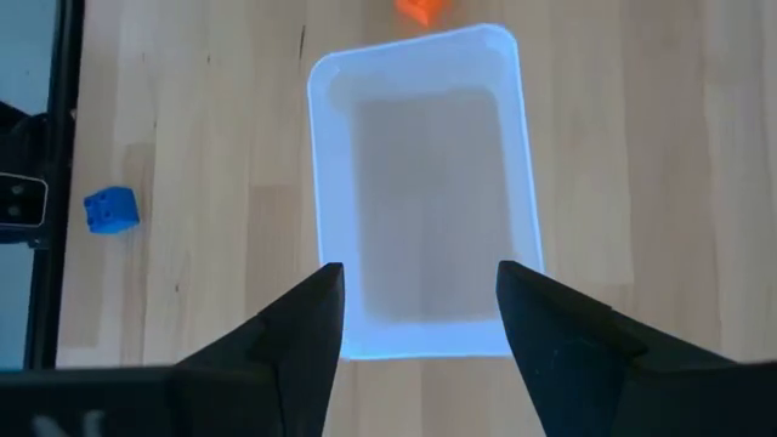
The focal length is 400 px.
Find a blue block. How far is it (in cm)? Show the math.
Position in the image: (112, 206)
Edges: (105, 188), (116, 233)
Size in pixels = √((116 - 105)² + (233 - 188)²) = 46 px
Actual size ≈ 3.9 cm
Depth = focal length · actual size / size in pixels = 400 · 3.9 / 46 = 33.9 cm
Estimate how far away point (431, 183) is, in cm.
29.3
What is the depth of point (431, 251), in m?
0.289
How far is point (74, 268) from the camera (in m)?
0.355
